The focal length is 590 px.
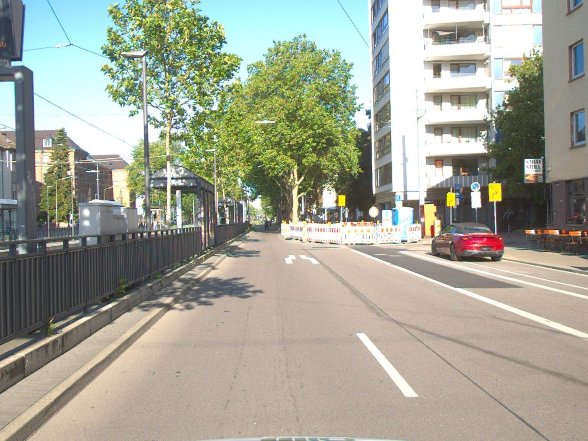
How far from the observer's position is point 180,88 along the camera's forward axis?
15367 millimetres

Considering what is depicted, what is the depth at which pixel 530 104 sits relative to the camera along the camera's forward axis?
3972cm

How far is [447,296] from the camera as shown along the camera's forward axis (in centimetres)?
1215

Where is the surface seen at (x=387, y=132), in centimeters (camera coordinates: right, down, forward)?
(896, -802, 5706)

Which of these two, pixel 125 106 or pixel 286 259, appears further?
pixel 286 259

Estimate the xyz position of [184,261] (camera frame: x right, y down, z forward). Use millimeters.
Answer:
(-3098, 1090, 16650)

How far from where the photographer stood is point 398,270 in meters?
18.1

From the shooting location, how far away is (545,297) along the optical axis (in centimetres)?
1213

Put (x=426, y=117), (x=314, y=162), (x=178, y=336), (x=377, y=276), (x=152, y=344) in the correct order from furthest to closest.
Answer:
(x=314, y=162), (x=426, y=117), (x=377, y=276), (x=178, y=336), (x=152, y=344)

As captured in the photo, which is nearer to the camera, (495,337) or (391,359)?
(391,359)

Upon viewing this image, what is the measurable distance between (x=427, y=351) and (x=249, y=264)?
524 inches

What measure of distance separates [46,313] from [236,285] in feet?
25.5

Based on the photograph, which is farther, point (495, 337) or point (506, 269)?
point (506, 269)

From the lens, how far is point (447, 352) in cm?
701

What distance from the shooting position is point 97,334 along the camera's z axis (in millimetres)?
7186

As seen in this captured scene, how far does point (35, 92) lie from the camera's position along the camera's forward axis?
644 cm

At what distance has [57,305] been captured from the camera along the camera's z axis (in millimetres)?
6441

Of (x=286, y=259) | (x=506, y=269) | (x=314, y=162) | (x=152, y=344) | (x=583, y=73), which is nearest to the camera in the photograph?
(x=152, y=344)

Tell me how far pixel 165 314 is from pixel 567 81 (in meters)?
22.5

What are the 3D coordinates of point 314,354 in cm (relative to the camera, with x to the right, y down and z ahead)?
(22, 143, 669)

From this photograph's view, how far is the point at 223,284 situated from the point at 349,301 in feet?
13.0

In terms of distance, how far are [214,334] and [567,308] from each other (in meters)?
6.42

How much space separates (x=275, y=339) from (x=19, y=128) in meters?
3.86
